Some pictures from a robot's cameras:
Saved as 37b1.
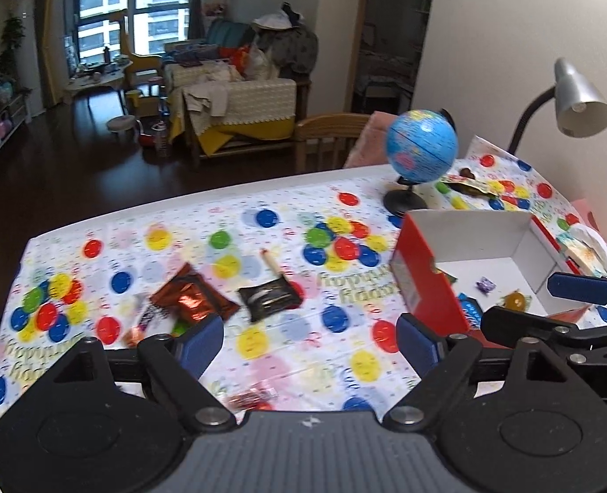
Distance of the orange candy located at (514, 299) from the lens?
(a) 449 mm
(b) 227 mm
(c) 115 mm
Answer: (a) 449 mm
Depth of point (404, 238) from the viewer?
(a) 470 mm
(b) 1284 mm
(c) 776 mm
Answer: (a) 470 mm
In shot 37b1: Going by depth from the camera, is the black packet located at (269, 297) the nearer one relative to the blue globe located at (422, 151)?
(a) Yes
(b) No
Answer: (a) Yes
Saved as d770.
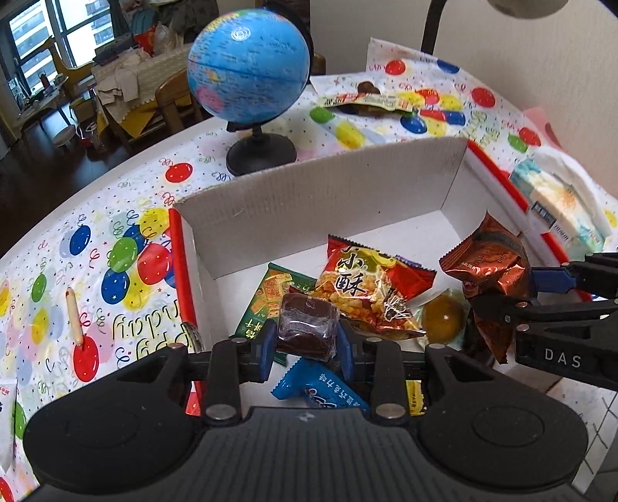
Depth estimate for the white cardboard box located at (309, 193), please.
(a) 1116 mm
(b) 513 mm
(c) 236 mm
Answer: (c) 236 mm
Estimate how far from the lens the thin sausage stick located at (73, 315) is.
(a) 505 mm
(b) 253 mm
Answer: (b) 253 mm
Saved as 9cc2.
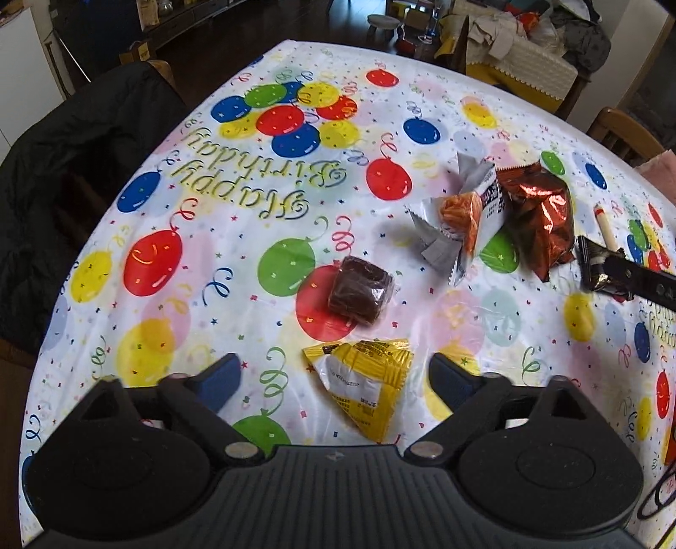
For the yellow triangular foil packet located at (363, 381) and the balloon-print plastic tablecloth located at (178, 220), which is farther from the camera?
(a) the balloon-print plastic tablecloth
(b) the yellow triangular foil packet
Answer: (a) the balloon-print plastic tablecloth
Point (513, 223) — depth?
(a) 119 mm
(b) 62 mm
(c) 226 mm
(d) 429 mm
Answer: (c) 226 mm
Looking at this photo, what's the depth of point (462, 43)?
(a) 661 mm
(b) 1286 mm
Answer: (b) 1286 mm
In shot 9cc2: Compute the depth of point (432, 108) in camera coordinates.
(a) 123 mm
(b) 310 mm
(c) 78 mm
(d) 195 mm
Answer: (b) 310 mm
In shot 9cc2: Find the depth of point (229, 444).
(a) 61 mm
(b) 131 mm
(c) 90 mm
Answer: (a) 61 mm
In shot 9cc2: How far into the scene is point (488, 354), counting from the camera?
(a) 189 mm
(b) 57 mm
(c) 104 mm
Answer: (a) 189 mm
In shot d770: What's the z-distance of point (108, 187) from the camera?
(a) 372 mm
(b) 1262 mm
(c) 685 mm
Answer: (a) 372 mm
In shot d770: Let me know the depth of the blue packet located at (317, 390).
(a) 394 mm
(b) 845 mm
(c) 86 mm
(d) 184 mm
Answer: (d) 184 mm
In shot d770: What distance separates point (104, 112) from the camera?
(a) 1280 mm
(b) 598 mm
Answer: (a) 1280 mm
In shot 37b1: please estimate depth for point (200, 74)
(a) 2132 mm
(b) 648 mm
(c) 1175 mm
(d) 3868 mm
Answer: (a) 2132 mm
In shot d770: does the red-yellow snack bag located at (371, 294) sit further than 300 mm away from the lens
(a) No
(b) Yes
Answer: (a) No
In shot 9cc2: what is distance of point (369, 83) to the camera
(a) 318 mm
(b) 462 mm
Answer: (a) 318 mm
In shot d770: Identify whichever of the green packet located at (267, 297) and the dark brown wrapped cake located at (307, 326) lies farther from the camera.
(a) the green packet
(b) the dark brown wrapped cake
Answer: (a) the green packet
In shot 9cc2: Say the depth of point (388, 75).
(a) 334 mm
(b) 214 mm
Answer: (a) 334 mm
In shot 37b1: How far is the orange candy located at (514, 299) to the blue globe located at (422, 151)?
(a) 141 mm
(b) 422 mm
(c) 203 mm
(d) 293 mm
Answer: (d) 293 mm
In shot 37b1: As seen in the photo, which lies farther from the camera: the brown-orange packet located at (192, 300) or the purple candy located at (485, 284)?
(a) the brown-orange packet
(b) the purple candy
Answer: (b) the purple candy
